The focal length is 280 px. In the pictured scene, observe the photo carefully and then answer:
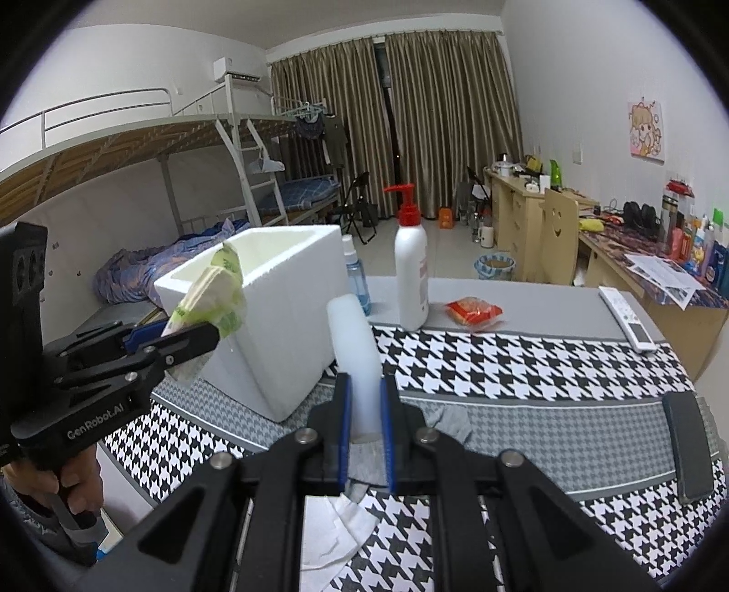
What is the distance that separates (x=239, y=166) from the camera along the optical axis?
1.582m

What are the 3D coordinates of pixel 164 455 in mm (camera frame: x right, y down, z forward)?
(-242, 175, 237)

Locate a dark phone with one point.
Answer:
(688, 451)

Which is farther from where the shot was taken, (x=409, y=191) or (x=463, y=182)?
(x=463, y=182)

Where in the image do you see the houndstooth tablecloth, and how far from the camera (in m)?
(524, 360), 0.312 m

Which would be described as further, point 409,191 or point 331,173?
point 331,173

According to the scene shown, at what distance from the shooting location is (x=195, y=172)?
228.1cm

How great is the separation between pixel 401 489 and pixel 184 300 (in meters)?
0.155

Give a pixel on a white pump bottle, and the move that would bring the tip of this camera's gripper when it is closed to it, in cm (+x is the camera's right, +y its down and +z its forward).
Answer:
(410,273), offset (5.7, -8.3, 22.2)

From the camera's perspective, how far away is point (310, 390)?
317mm

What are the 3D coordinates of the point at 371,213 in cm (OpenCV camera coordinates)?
(7.1, -118.9, 331.4)

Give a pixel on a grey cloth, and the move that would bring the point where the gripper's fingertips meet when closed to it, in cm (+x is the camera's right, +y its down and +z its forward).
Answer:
(444, 421), offset (7.5, 7.1, 11.6)

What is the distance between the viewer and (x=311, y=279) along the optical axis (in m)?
0.285

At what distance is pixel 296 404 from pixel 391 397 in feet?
0.737

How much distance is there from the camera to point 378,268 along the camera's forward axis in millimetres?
2398

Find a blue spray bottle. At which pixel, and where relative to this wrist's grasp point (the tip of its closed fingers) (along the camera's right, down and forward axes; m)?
[358,283], offset (-0.012, -0.078, 0.298)

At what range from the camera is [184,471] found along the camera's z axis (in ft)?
0.727

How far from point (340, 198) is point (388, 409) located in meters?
3.982

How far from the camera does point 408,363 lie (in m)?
0.344

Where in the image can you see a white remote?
(631, 319)

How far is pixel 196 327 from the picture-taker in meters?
0.144

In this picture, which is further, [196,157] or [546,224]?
[196,157]

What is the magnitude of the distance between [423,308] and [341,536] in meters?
0.303
